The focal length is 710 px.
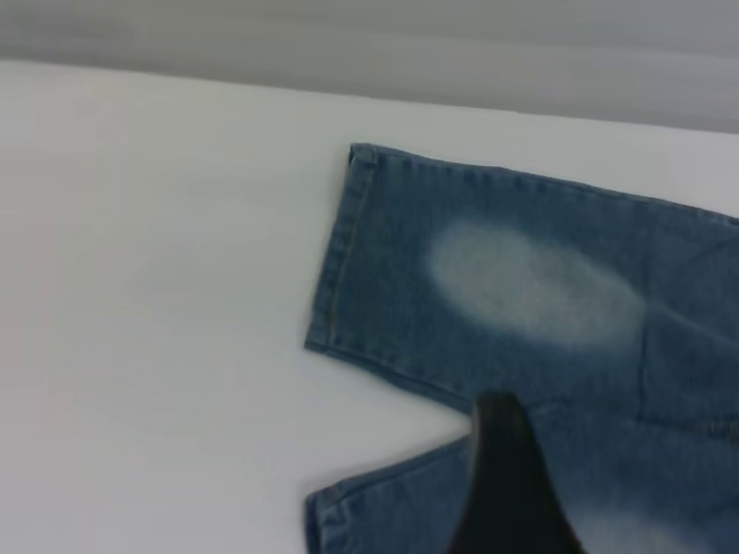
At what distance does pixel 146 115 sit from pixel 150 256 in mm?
140

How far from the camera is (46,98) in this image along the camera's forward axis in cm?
59.0

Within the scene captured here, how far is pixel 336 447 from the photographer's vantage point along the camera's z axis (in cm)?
48.3

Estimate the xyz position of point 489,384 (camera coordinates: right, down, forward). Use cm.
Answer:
(8.2, 7.4, 52.0)

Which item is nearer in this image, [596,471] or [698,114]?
[596,471]

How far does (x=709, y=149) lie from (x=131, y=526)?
0.611 metres

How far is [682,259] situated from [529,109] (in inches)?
8.55

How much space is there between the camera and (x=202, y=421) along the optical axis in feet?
1.561

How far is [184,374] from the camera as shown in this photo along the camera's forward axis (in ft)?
1.607

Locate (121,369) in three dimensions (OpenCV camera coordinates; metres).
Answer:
(-0.174, 0.058, 0.484)

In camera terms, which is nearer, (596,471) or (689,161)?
(596,471)

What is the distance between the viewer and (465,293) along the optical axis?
557mm

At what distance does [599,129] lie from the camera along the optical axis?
687 mm

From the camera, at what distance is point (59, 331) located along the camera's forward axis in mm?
490

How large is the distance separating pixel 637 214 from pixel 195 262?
0.383 meters

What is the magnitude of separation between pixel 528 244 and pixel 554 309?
0.063m

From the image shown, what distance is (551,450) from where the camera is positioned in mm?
501

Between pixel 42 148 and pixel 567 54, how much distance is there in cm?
47.4

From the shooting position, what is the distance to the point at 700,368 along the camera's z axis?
1.825ft

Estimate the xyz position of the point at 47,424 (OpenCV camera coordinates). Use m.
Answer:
(-0.211, 0.089, 0.457)
